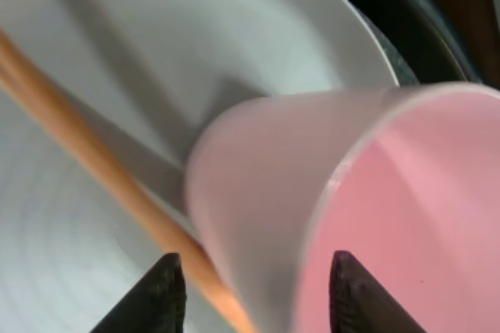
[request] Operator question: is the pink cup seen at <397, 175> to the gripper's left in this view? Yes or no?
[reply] No.
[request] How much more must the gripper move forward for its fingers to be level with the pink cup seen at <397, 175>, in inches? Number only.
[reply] 1.6
